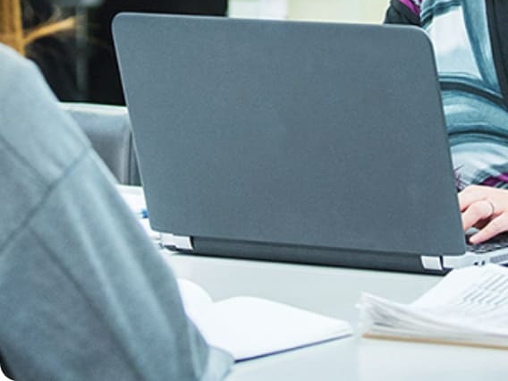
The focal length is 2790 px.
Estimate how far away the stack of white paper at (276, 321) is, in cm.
270.8
